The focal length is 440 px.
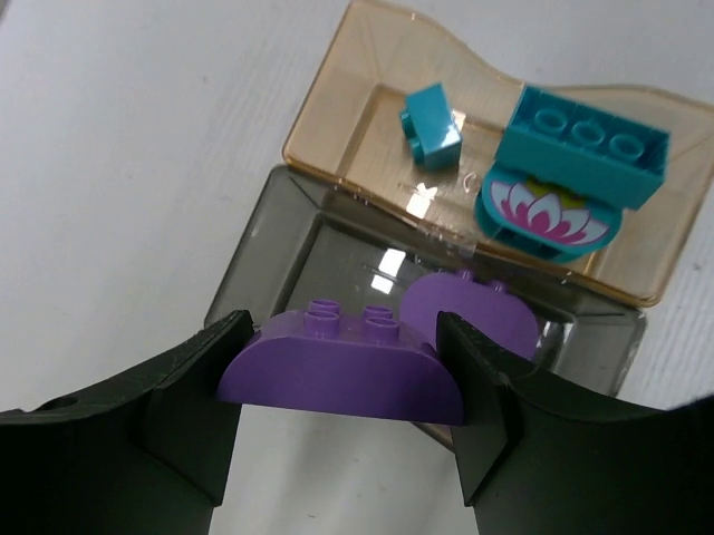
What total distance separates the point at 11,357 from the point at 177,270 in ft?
0.40

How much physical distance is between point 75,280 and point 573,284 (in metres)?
0.28

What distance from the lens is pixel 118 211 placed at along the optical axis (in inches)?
10.51

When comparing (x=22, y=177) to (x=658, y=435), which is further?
(x=22, y=177)

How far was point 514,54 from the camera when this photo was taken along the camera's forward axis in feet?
0.78

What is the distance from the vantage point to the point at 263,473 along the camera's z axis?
7.8cm

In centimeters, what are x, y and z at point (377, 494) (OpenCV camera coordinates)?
(0.9, 11.6, 22.9)

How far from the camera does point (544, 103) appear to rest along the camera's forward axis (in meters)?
0.19

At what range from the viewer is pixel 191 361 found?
91 mm

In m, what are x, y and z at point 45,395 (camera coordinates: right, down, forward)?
(-0.193, 0.074, 0.264)

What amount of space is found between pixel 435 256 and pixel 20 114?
0.935 feet

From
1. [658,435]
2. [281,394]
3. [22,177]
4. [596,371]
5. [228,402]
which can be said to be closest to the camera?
[658,435]

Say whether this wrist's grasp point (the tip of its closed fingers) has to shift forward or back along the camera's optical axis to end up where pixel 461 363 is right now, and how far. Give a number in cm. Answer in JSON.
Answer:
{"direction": "back", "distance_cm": 4.4}

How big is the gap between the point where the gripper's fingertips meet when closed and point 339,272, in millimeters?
94

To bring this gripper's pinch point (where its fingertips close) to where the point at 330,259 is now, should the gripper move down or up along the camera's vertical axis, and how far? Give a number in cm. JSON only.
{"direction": "up", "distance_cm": 2.4}

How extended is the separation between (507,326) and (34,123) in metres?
0.32

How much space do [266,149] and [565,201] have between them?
164 mm

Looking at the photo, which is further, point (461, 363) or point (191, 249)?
point (191, 249)

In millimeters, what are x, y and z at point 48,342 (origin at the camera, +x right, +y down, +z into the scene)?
(-193, 43, 267)

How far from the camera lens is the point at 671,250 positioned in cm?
21.8

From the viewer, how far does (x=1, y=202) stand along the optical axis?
280 millimetres

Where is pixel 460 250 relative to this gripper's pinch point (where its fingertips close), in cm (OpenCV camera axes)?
(5.0, -2.7, 4.3)

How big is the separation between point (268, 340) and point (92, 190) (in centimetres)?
23.6

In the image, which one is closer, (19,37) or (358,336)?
(358,336)

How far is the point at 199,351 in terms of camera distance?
98mm

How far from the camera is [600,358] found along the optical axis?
17.1cm

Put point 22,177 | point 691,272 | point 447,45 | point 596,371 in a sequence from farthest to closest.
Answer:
point 22,177
point 447,45
point 691,272
point 596,371
